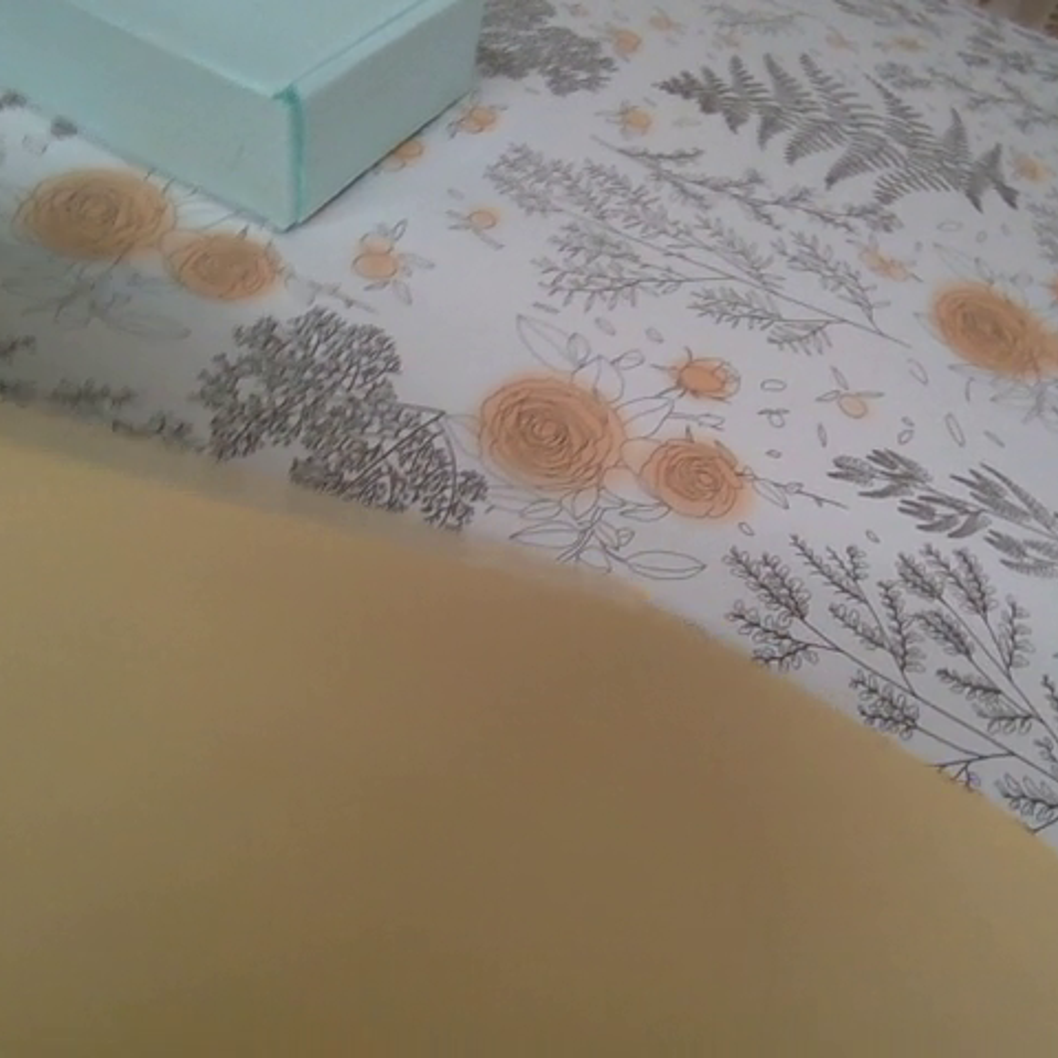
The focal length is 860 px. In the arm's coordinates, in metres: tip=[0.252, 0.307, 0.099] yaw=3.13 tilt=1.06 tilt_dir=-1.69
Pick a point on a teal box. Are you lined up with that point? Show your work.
Teal box: at (265, 104)
Going straight down, the gripper lands at: (502, 973)
Error right in the image ≈ -0.076 m
Error up in the image ≈ 0.200 m
Image right, in the arm's axes = (cos(yaw), sin(yaw)) = (cos(3.13), sin(3.13)) = (-1.000, 0.012)
Image up, in the arm's axes = (-sin(yaw), cos(yaw)) = (-0.012, -1.000)
Move = error right * image right + error up * image up = -0.076 * (-1.000, 0.012) + 0.200 * (-0.012, -1.000) = (0.074, -0.201) m
Target = tip + move = (0.252, 0.307) + (0.074, -0.201) = (0.326, 0.106) m
Distance to move = sqrt(0.074^2 + (-0.201)^2) = 0.214 m
Lined up (within 0.02 m)? 0.214 >= 0.02, so no
